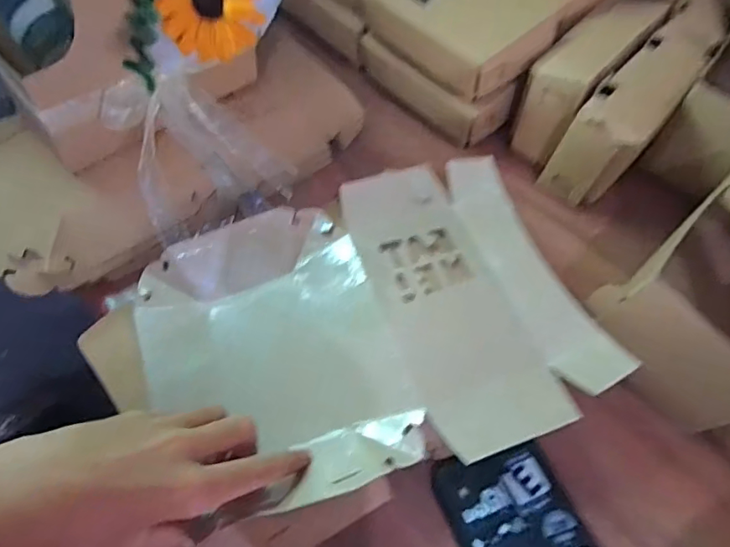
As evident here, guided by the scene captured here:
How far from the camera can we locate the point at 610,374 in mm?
325

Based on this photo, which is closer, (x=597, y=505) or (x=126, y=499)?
(x=126, y=499)

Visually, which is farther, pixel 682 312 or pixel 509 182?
pixel 509 182

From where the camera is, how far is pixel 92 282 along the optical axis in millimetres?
392

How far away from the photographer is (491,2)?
430mm

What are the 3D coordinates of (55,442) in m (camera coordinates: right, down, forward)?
(-0.150, 0.082, 0.239)

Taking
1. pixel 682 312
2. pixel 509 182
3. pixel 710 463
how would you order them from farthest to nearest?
pixel 509 182 > pixel 710 463 > pixel 682 312

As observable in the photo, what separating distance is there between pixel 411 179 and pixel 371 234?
0.217 ft

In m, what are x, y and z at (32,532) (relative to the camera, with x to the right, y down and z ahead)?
(-0.145, 0.113, 0.214)

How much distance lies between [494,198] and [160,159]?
0.265 m

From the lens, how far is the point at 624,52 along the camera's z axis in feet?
1.389

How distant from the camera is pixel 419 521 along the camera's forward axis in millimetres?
321

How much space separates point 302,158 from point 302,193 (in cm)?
3.2

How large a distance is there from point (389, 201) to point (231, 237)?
12.6 cm

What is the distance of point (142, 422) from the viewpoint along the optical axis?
0.885 feet

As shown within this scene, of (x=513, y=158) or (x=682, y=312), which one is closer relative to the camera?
(x=682, y=312)

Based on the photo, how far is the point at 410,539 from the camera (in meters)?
0.314

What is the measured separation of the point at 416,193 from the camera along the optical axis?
0.409 meters

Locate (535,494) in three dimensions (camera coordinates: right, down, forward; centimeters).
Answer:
(10.5, 13.7, 32.8)

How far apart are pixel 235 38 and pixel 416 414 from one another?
0.900 feet

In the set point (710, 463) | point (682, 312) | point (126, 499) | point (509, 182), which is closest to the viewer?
point (126, 499)

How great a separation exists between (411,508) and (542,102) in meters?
0.327

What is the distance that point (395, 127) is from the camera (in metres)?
0.496
